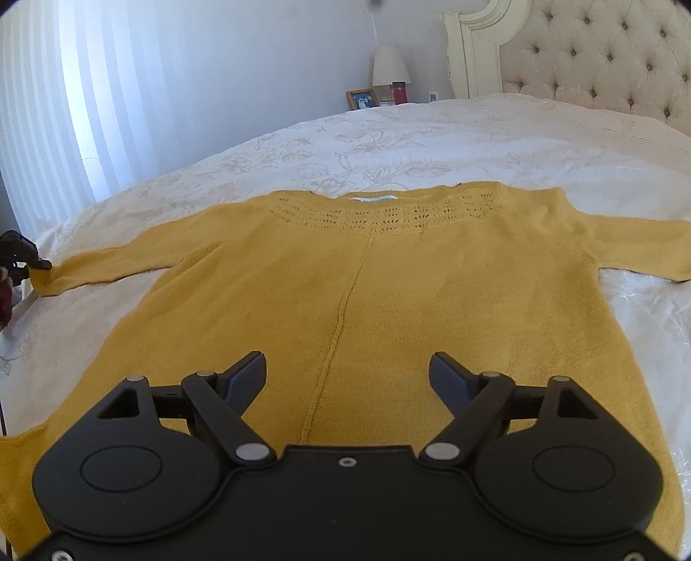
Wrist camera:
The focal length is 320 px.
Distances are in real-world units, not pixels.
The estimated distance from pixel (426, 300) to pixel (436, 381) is 4.0 inches.
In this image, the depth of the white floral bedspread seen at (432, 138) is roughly 21.7 inches.
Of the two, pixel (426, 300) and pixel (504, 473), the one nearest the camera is pixel (504, 473).
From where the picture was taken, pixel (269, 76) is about 51.1 inches away.
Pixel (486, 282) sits 8.8 inches from the camera.
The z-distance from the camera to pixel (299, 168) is 20.4 inches.
